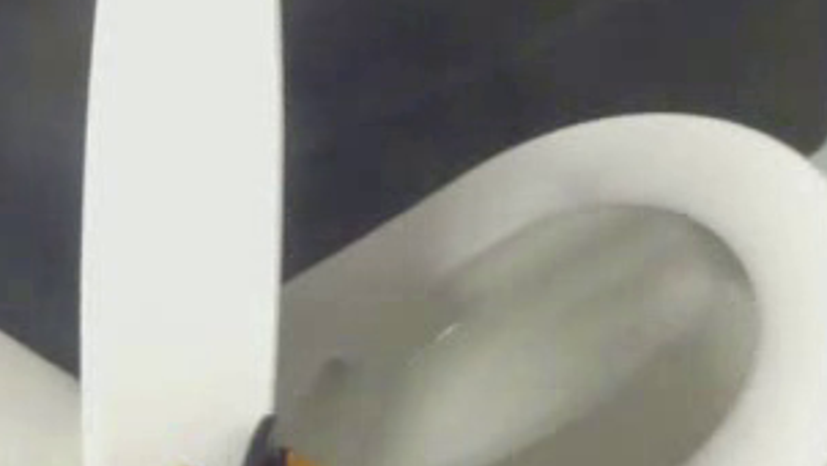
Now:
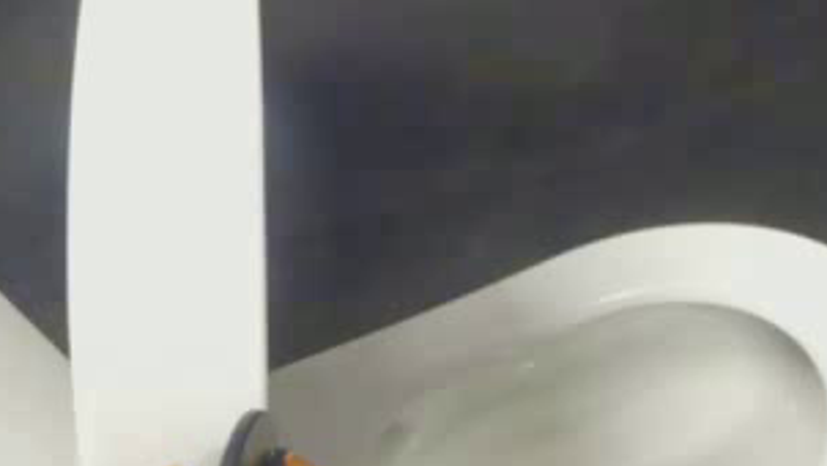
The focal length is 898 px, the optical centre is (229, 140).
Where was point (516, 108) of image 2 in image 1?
[432, 24]
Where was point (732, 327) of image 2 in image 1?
[663, 226]
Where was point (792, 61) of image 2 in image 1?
out of view
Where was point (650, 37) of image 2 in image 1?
out of view
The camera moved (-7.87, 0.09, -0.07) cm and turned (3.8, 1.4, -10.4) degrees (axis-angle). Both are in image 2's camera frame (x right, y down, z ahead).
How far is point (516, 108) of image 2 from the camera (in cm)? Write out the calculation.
Match in image 1: (432, 24)
Lens distortion: too large to triangulate
Estimated depth ~ 72.9 cm
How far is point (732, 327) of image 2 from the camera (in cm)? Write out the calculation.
Match in image 1: (663, 226)
Lens distortion: too large to triangulate
Estimated depth ~ 42.8 cm
